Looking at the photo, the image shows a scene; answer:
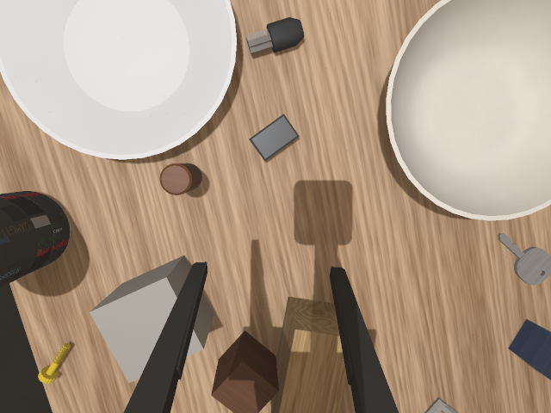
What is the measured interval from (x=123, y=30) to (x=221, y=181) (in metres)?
0.116

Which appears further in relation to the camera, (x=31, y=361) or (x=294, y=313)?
(x=31, y=361)

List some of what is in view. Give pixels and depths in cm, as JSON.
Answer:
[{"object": "block", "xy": [245, 376], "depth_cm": 22.3}, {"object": "cylinder", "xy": [180, 178], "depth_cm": 20.7}, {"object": "bowl", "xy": [476, 107], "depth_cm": 24.6}, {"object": "plug", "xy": [275, 36], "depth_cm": 22.4}, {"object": "plate", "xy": [118, 70], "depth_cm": 23.2}]

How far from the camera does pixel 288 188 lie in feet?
0.823

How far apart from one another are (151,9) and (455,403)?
1.194ft

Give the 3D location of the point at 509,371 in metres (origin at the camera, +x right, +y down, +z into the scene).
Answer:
(0.184, 0.130, 0.277)

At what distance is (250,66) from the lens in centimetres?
24.0

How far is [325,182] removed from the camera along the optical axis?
0.252m

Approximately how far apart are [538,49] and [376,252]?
0.562 ft

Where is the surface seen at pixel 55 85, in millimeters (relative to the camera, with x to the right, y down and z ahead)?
(-141, -78, 226)

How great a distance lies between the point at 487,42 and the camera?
23.6 cm

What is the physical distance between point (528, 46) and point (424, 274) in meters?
0.169

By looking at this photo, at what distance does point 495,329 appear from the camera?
0.892 feet

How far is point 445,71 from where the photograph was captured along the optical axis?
0.793ft

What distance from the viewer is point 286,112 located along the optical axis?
0.244 m

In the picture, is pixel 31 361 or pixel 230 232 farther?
pixel 31 361

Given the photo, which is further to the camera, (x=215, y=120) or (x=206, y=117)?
(x=215, y=120)

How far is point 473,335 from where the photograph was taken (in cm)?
27.2
